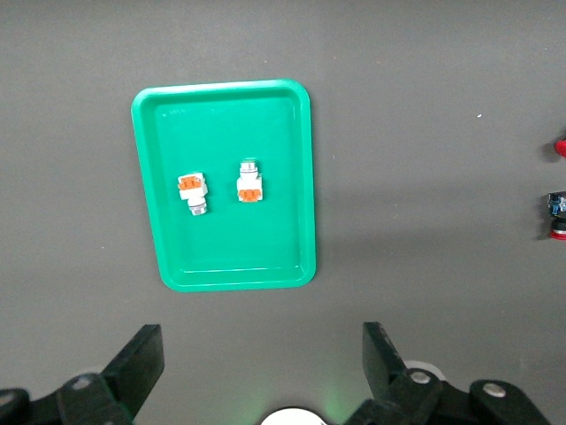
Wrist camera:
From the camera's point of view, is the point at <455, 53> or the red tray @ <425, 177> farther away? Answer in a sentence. No red tray in view, so I can't say.
Which is further into the scene, the point at <405, 324> or the point at <237, 76>? Answer in a sentence. The point at <405, 324>, it's more distant.
Give the pixel coordinates of the tray. <240, 277>
